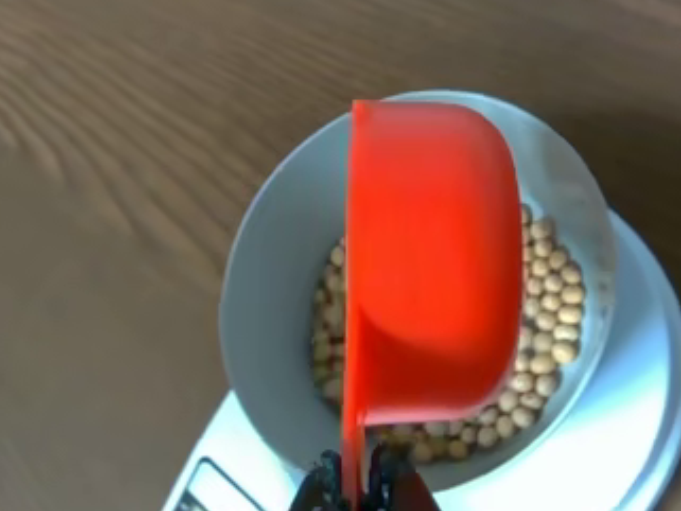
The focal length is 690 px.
- Let me check the distance from the red scoop at (431,289) to the bowl at (266,257). (in cm)
- Close to 13.8 centimetres.
- Let me check the distance from the spot at (480,478) to the spot at (414,327). (in cm)
- Close to 8.4 centimetres.
- Let me check the distance from the spot at (584,217) to the spot at (232,499). (in cm)
- Close to 17.5 centimetres.
- Let me check the distance from the spot at (255,439) to the spot at (677,338). (in cm)
- Close to 15.8 centimetres.
- Is the red scoop at (431,289) at less than 17 centimetres from the camera? (Y/N)
- Y.
